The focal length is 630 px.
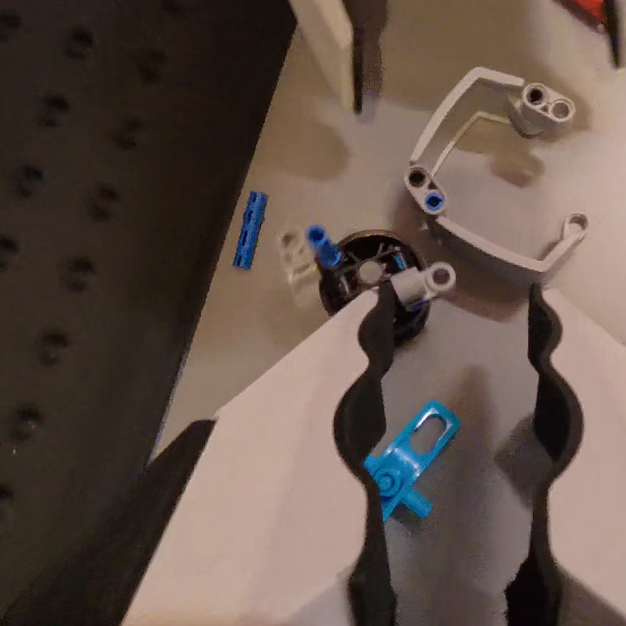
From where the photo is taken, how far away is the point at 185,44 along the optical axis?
0.203m

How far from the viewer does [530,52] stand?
19.4 cm

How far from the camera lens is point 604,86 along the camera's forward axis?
18.5 centimetres

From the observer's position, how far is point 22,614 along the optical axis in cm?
7.3

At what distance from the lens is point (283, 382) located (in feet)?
0.340

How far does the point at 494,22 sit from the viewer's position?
19.9 cm

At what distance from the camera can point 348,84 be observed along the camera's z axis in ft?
0.572
